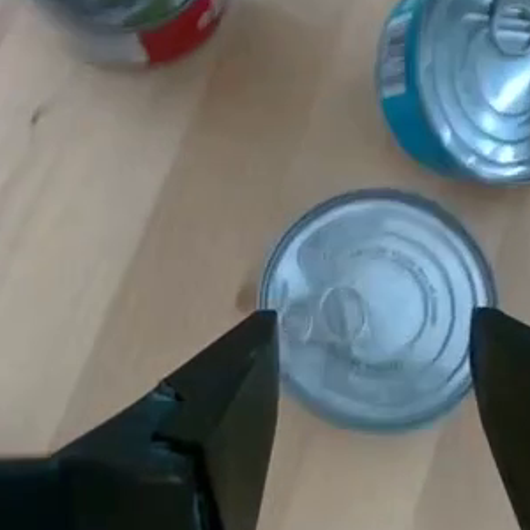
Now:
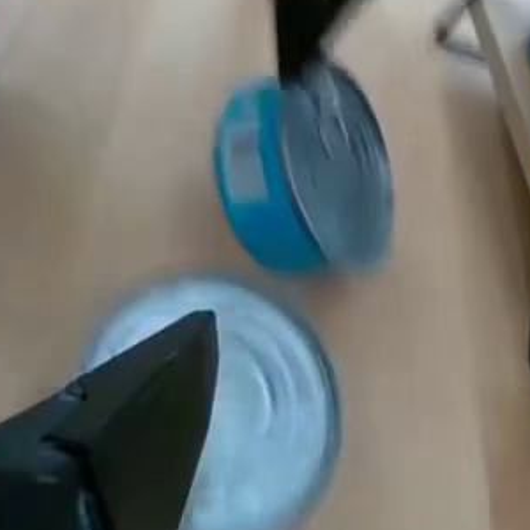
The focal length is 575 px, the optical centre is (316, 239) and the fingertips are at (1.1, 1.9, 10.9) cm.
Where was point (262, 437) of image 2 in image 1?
[413, 344]
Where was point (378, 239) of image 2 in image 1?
out of view
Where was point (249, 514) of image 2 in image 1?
[397, 409]
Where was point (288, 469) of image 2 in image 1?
[435, 375]
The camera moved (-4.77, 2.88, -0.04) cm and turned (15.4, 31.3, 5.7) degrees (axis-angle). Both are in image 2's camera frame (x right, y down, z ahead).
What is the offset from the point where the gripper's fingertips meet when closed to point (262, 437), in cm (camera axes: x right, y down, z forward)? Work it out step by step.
Same point in image 1: (413, 344)
Lens distortion: small
With the camera's turn undone = (413, 344) rotated by (-15.4, -31.3, -5.7) degrees = (100, 537)
Parallax in x = 100 - 262 = -162 px
Pixels from centre = 100 - 316 = -216 px
Depth = (focal length × move right - pixels from centre × move ahead) / parallax = (575 × (-4.77) - (-216) × (-0.04)) / (-162) = (-2742.75 - 8.64) / (-162) = -2751.39 / (-162) = 17.0 cm
Right of the camera = (x - centre x) × depth / focal length = (262 - 316) × 17.0 / 575 = -1.6 cm
Down from the camera = (y - centre y) × depth / focal length = (437 - 239) × 17.0 / 575 = 5.9 cm
From the fingertips = (right, down, depth) - fingertips = (-1.6, 5.9, 17.0) - (1.1, 1.9, 10.9) = (-2.7, 4.0, 6.1) cm
Between the fingers? no
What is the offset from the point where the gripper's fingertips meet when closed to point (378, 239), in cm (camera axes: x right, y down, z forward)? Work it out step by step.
Same point in image 1: out of view, so can't triangulate
Depth by eye ≈ 23.4 cm
Right of the camera = (x - centre x) × depth / focal length = (378 - 316) × 23.4 / 575 = 2.5 cm
Down from the camera = (y - centre y) × depth / focal length = (239 - 239) × 23.4 / 575 = 0.0 cm
From the fingertips = (right, down, depth) - fingertips = (2.5, 0.0, 23.4) - (1.1, 1.9, 10.9) = (1.4, -1.9, 12.5) cm
Between the fingers? no
